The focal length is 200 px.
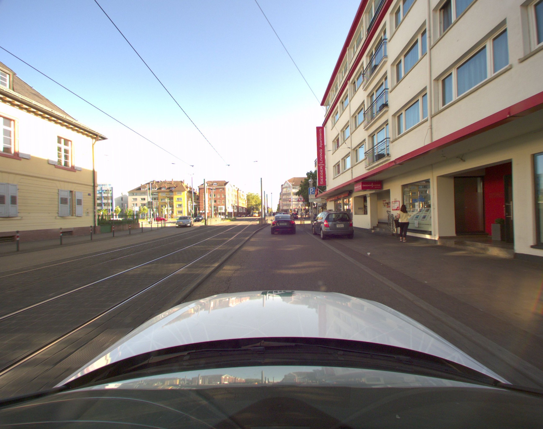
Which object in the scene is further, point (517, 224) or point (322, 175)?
point (322, 175)

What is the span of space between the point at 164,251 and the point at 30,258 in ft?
18.7

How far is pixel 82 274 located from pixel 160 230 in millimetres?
19984

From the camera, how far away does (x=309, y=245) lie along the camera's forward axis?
968 cm

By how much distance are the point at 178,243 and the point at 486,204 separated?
555 inches

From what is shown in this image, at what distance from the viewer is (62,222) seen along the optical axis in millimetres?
15580

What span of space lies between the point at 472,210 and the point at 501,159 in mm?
3852

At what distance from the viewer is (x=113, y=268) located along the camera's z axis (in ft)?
18.9

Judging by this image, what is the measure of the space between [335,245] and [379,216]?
10052 millimetres

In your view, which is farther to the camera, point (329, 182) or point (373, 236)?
point (329, 182)

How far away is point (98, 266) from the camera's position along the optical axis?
6.07m

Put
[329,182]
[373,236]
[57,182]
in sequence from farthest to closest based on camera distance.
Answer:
1. [329,182]
2. [57,182]
3. [373,236]

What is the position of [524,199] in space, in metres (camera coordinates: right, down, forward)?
(6.65, -0.35, 5.43)

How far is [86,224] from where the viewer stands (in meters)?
17.6

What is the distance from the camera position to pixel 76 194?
16669 mm

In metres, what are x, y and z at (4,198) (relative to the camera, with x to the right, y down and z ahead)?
(-16.26, -0.90, 12.21)

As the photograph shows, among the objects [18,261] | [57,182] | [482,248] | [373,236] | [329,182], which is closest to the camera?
[482,248]

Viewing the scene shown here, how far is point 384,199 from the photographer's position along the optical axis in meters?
16.2

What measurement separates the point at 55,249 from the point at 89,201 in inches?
356

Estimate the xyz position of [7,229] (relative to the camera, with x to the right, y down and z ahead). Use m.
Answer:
(-16.39, 0.95, 12.44)

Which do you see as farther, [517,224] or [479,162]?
[479,162]

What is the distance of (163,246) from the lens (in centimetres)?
1003

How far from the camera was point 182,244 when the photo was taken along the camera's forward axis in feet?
33.7
